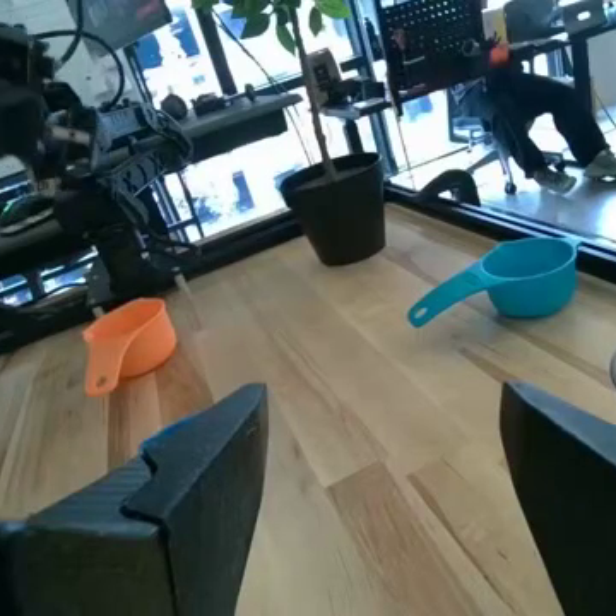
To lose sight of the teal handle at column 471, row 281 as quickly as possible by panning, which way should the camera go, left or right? Left
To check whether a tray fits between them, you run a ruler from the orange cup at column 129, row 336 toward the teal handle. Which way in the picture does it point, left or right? Right
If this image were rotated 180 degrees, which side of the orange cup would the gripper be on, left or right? Left
